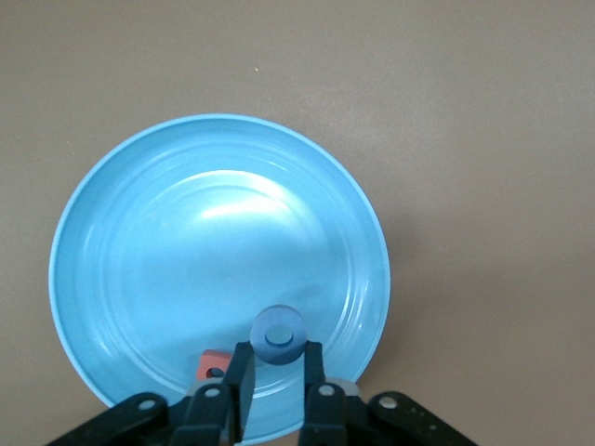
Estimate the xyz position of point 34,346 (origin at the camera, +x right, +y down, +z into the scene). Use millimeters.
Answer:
(-173, 78, 232)

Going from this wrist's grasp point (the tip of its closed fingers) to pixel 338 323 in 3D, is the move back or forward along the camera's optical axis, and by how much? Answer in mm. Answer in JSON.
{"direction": "forward", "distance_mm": 65}

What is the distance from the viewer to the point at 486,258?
0.785ft

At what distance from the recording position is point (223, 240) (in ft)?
0.748

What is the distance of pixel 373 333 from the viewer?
0.720 ft

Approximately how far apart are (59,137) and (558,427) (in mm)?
384

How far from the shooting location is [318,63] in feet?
0.742

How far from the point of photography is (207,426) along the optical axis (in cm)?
9.4

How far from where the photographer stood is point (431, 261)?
0.238m

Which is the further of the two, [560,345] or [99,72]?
[560,345]

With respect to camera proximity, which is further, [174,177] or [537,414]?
[537,414]

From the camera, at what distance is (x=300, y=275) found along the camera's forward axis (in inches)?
9.10

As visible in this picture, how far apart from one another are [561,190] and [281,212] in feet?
0.614

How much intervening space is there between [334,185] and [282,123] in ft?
0.175

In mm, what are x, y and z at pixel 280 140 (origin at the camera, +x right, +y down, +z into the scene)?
(-12, -51, 213)

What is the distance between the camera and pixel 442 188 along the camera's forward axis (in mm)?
235

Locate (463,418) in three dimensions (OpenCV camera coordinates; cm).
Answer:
(11.2, 13.2, 24.6)

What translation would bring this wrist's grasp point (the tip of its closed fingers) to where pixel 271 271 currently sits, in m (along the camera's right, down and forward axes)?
(-0.008, -0.034, 0.066)

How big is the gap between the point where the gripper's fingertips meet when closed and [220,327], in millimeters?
78

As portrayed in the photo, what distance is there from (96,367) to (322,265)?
5.88 inches

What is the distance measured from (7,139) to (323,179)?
0.198 m

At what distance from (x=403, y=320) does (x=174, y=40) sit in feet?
0.761

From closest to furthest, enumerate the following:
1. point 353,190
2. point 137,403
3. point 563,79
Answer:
point 137,403 → point 353,190 → point 563,79

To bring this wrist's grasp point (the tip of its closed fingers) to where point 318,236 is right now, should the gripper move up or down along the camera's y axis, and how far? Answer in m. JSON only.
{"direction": "up", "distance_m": 0.056}

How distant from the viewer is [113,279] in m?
0.221

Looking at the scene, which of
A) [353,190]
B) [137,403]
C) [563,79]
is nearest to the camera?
[137,403]
